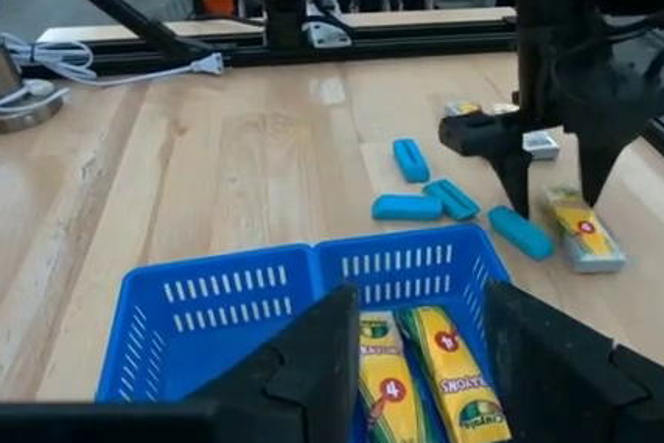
- Check: the small blue bin at pixel (206, 306) lies to the left of the end effector? (yes/no)
= yes
- From the hand camera, give the small blue bin at pixel (206, 306)'s vertical offset from the gripper centerline. Report lengths in mm. A rough figure will do. Leave out the unit. Count down as positive.
= +116
- The small blue bin at pixel (206, 306) is how far from the camera (mm)? A rough figure will do. Leave out the unit.
= 327
